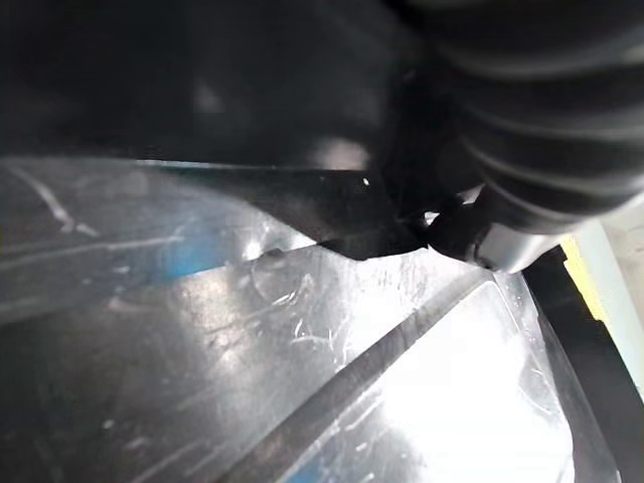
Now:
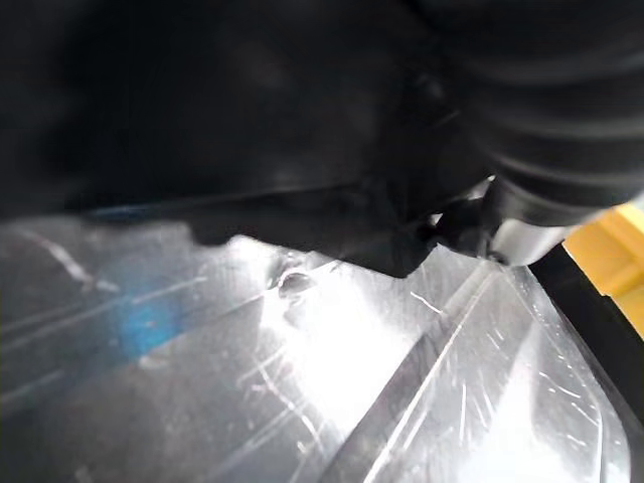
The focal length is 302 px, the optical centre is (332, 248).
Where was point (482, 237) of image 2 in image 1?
on the gripper
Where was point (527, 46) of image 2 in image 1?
on the gripper
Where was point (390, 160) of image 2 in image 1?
on the gripper
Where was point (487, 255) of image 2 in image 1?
on the gripper
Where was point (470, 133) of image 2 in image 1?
on the gripper
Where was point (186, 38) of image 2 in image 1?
out of view
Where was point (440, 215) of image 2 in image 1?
on the gripper
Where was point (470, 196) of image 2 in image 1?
on the gripper
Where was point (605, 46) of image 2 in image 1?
on the gripper
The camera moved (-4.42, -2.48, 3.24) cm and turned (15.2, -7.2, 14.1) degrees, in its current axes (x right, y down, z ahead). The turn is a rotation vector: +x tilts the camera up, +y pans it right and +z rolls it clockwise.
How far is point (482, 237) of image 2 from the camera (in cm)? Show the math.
Match in image 1: it moves with the camera, so can't triangulate
Depth by eye ≈ 8.5 cm
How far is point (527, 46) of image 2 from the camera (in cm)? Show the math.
Match in image 1: it moves with the camera, so can't triangulate
Depth by eye ≈ 3.8 cm
